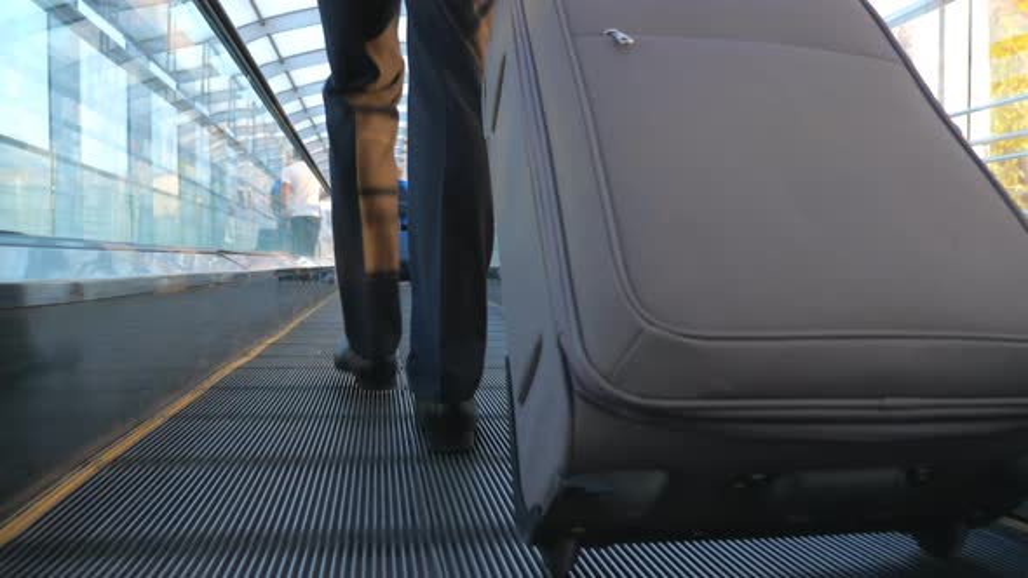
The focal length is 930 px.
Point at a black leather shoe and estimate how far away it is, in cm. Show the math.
Pixel: (446, 425)
Edges: (415, 408), (473, 439)
Span in the image = √((473 - 415)² + (439 - 408)²) = 66 px
Real span ≈ 11.0 cm
Distance from the camera = focal length × real span / span in the image = 930 × 11.0 / 66 = 155.0 cm
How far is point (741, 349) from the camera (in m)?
0.857
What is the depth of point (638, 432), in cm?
87.3
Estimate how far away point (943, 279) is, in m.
0.909
